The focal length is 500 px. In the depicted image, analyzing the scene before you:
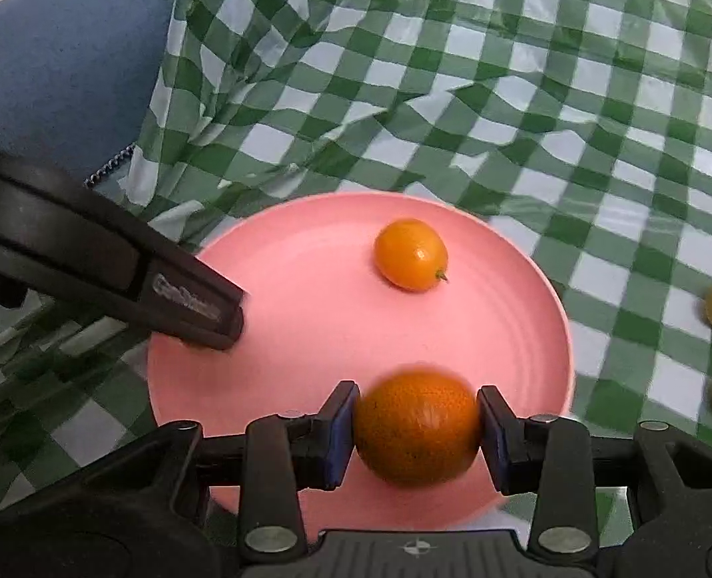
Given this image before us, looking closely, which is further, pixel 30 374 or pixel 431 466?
pixel 30 374

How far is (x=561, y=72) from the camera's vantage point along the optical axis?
0.400m

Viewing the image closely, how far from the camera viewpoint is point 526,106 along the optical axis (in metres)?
0.386

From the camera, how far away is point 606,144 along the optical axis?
349mm

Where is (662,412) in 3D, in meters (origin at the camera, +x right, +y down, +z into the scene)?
(0.151, 0.064, 0.209)

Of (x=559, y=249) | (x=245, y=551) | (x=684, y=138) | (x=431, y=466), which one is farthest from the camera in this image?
(x=684, y=138)

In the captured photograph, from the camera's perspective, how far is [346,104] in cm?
39.6

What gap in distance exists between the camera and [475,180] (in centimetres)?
33.0

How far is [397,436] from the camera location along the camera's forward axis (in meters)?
0.116

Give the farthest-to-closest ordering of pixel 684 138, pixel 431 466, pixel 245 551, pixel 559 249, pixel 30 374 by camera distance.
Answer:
pixel 684 138 → pixel 559 249 → pixel 30 374 → pixel 431 466 → pixel 245 551

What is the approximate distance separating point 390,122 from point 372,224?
0.113 meters

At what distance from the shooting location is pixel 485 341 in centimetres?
24.1

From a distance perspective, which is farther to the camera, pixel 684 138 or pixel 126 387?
pixel 684 138

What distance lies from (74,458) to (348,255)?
0.616 feet

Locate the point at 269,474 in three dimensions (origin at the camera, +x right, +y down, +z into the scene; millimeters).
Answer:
(-15, 30, 77)

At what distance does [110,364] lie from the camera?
0.791 ft

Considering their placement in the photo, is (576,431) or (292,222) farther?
(292,222)

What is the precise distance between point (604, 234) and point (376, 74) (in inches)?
9.63

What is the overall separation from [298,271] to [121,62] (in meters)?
0.197

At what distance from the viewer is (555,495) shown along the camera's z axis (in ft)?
0.217

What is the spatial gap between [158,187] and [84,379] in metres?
0.133

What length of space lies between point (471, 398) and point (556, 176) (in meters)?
0.258

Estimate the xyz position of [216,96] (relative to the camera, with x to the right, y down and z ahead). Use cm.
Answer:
(-11.5, -15.2, 36.6)
